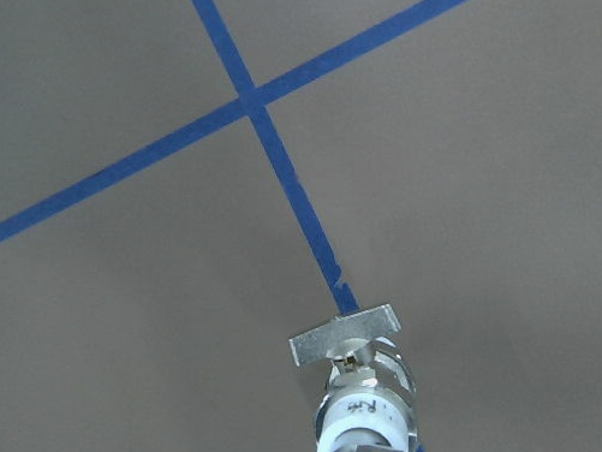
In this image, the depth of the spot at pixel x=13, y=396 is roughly 33.5 centimetres.
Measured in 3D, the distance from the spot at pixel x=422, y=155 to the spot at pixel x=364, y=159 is 2.9 centimetres.
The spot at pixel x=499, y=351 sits 28.7 centimetres from the camera.
